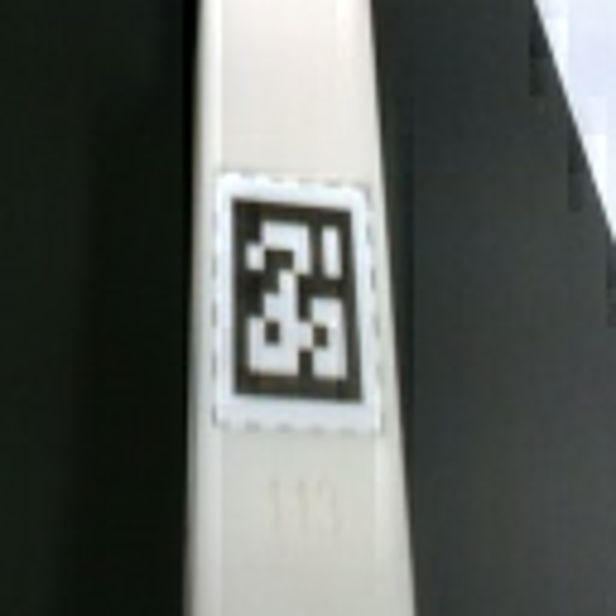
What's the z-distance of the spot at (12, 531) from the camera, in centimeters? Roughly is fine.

It's roughly 13cm from the lens.

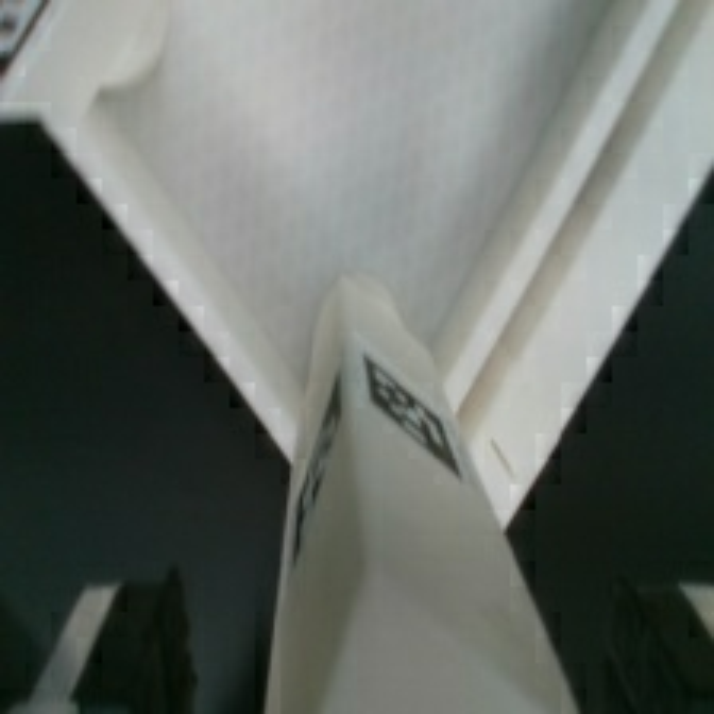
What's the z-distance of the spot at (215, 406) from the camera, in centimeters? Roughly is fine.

It's roughly 19cm from the lens.

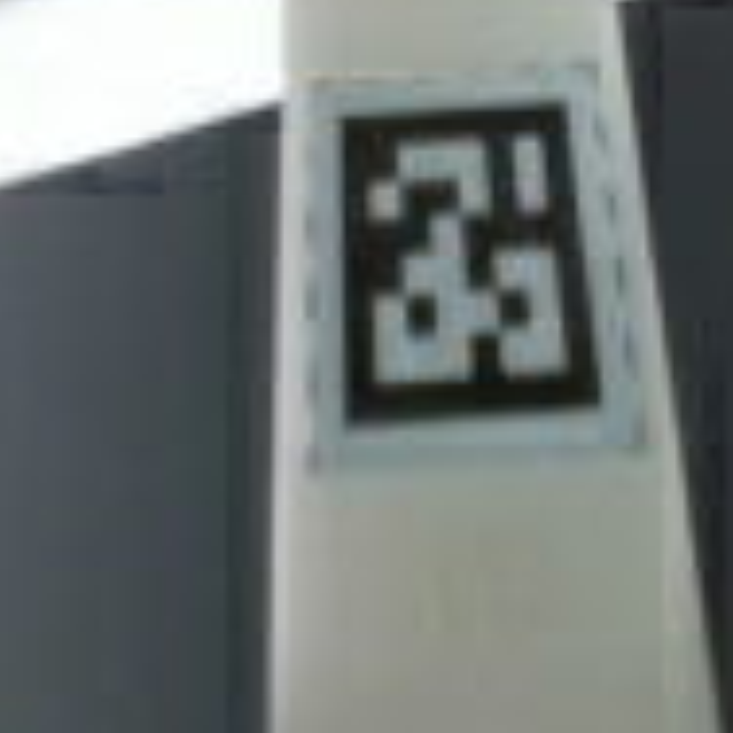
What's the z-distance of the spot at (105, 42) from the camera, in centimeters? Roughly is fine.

It's roughly 21cm from the lens.

